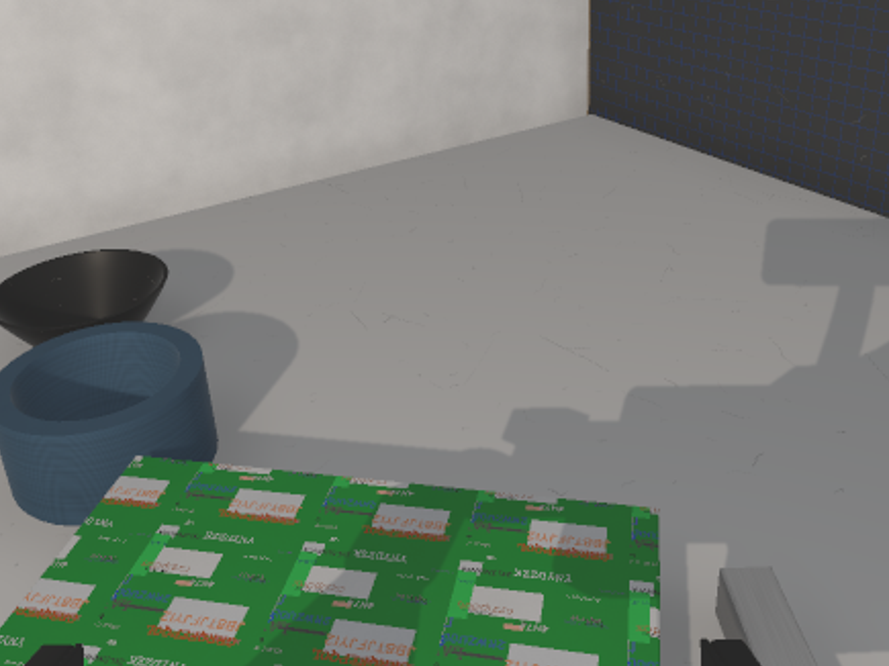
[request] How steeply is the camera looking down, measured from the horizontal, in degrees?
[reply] 30
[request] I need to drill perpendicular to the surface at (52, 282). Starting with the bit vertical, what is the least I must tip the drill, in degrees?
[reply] 55
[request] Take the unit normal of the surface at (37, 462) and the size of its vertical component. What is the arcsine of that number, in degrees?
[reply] 0
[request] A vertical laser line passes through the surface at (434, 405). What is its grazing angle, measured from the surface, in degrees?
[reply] 90
